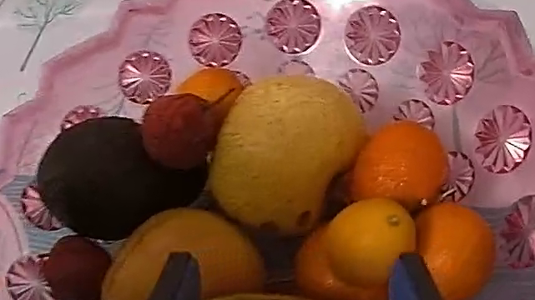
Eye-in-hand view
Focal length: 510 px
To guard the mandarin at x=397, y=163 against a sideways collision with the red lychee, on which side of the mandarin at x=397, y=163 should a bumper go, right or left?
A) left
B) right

A)

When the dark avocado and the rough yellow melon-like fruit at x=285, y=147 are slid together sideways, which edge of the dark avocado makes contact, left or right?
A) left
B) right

B)

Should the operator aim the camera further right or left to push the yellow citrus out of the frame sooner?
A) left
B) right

A)

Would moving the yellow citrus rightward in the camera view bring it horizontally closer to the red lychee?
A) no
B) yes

A)

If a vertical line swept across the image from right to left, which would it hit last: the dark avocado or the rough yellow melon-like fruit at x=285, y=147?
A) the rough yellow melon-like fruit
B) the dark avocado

B)

